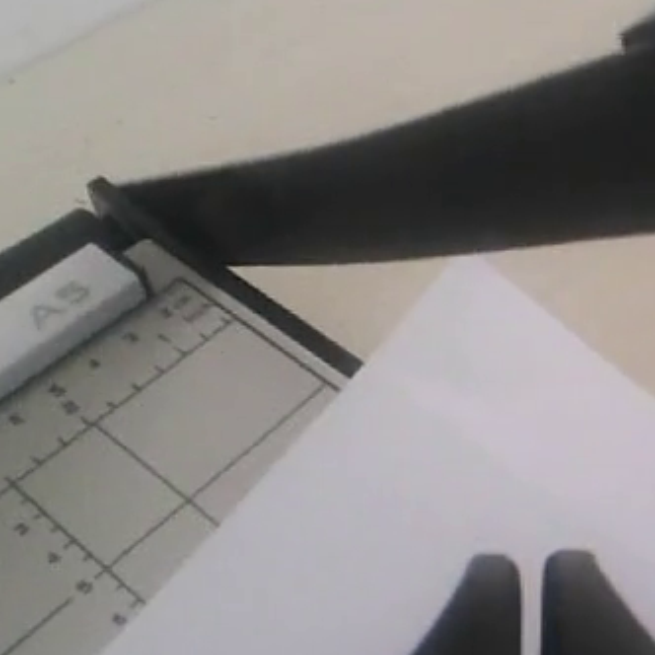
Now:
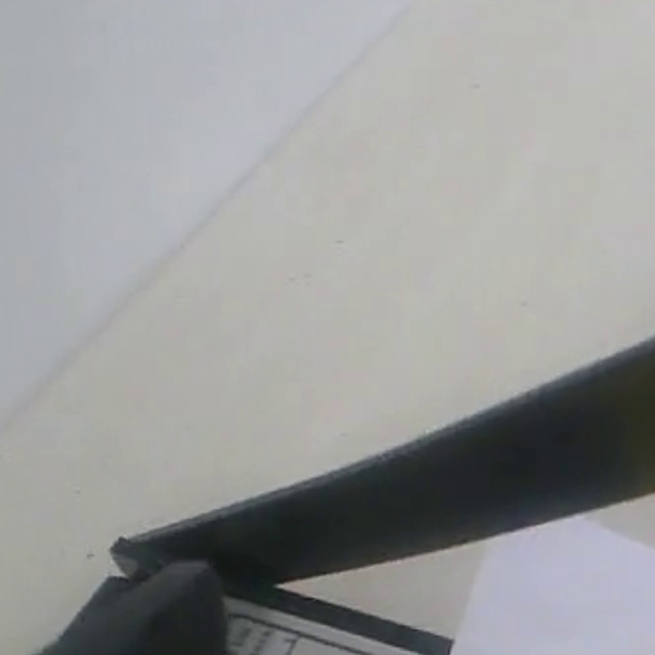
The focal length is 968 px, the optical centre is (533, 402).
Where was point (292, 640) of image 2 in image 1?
[227, 320]
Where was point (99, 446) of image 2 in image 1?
[118, 100]
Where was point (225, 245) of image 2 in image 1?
out of view
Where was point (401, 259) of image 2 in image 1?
[471, 20]
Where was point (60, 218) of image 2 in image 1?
out of view
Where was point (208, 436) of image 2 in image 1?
[223, 125]
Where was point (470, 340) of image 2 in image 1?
hidden
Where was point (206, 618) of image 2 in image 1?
on the gripper
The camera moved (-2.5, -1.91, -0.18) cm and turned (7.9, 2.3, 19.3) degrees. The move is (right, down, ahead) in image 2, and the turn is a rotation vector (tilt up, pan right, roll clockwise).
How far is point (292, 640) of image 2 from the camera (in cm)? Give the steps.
Same point in image 1: (227, 320)
Lens distortion: small
With the camera's turn undone = (227, 320) rotated by (-7.9, -2.3, -19.3) degrees = (195, 565)
Parallax in x = 195 - 292 = -97 px
Pixels from centre = 195 - 533 = -338 px
Depth = (focal length * move right - pixels from centre * move ahead) / parallax = (968 * (-2.5) - (-338) * (-0.18)) / (-97) = (-2420 - 60.84) / (-97) = -2480.84 / (-97) = 25.6 cm
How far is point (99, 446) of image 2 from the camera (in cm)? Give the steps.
Same point in image 1: (118, 100)
Lens distortion: small
With the camera's turn undone = (118, 100) rotated by (-7.9, -2.3, -19.3) degrees = (27, 392)
Parallax in x = 27 - 99 = -72 px
Pixels from centre = 27 - 533 = -506 px
Depth = (focal length * move right - pixels from centre * move ahead) / parallax = (968 * (-2.5) - (-506) * (-0.18)) / (-72) = (-2420 - 91.08) / (-72) = -2511.08 / (-72) = 34.9 cm
